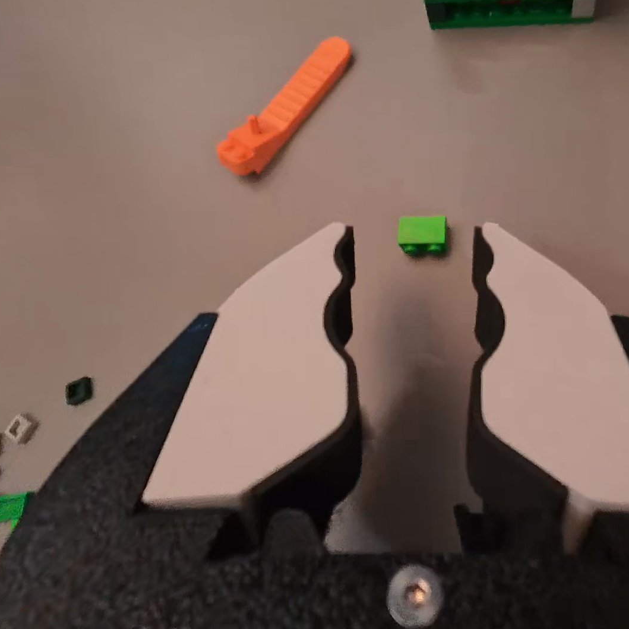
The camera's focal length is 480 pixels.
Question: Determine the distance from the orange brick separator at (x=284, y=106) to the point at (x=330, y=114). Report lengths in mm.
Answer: The distance of the orange brick separator at (x=284, y=106) from the point at (x=330, y=114) is about 19 mm.

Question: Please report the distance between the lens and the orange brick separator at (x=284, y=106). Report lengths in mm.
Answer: The depth at the orange brick separator at (x=284, y=106) is 195 mm.

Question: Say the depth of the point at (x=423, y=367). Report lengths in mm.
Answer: The estimated depth of the point at (x=423, y=367) from the camera is 152 mm.

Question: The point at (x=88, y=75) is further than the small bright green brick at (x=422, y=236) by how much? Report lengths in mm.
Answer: The offset in depth of the point at (x=88, y=75) relative to the small bright green brick at (x=422, y=236) is 103 mm.

